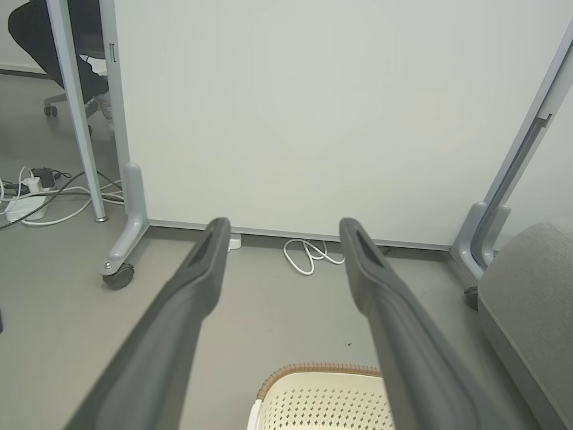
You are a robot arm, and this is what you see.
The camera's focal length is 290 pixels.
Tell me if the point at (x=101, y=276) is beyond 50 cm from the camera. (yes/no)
yes

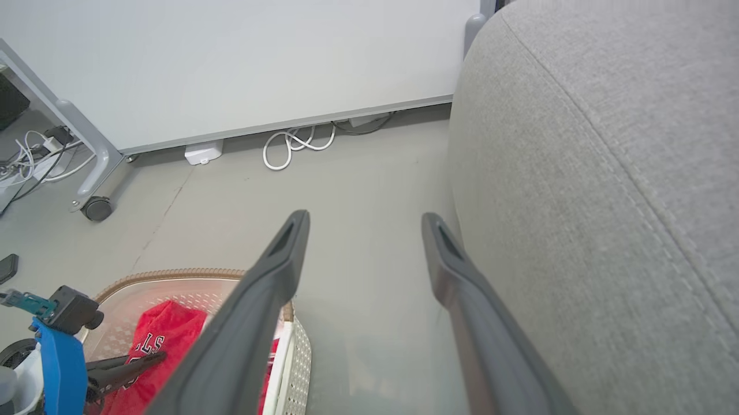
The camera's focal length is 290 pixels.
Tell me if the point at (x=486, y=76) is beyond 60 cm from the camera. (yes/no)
no

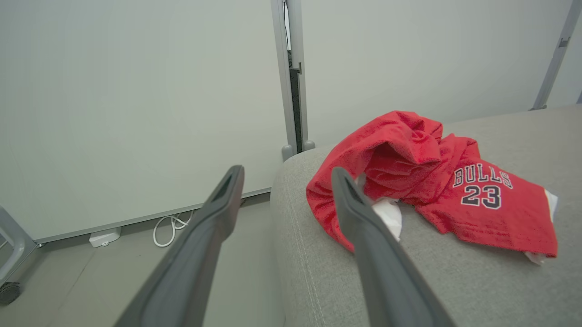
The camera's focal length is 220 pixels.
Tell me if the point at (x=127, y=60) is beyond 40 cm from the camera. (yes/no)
yes

